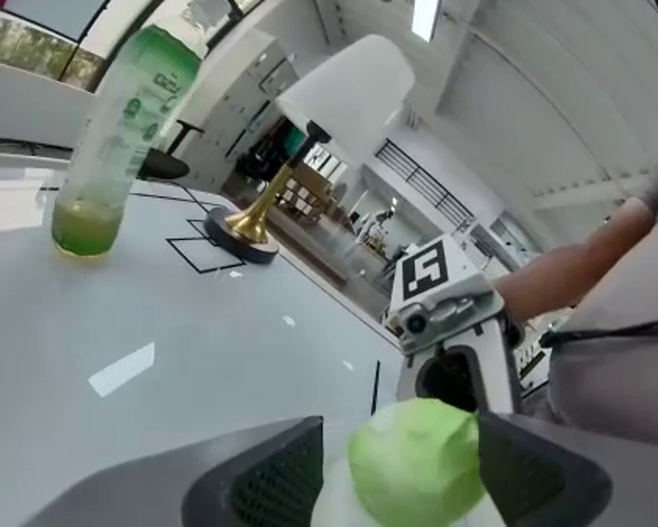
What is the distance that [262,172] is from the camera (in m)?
3.634

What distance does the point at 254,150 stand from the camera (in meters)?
3.380

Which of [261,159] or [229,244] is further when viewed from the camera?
[261,159]

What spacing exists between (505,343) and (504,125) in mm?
3170

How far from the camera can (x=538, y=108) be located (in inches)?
59.76

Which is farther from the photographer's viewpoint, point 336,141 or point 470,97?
point 470,97

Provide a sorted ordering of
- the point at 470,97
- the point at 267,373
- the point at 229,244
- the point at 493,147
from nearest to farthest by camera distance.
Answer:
the point at 267,373 < the point at 229,244 < the point at 470,97 < the point at 493,147

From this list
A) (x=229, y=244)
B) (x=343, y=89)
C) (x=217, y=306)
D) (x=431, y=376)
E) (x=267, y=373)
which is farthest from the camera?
(x=229, y=244)

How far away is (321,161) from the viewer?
21.067ft

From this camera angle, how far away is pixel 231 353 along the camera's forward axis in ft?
0.669

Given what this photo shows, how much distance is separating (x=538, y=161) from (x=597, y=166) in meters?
0.786

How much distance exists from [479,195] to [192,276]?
742.0cm

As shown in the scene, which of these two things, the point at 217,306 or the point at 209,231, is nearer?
the point at 217,306

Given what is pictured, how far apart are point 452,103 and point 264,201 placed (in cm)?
330.4

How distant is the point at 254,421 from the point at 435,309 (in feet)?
0.555

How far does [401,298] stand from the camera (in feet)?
0.683

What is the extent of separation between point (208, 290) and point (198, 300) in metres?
0.023

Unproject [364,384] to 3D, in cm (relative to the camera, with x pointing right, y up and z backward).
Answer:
(4.0, -15.6, -27.9)

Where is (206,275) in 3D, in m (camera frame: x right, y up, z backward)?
(-0.145, -0.010, -0.281)

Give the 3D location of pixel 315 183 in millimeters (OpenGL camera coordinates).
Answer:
(-238, 1288, -3880)

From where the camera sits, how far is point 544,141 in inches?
68.31

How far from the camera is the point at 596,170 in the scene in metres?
1.334

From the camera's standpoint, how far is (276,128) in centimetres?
336.4
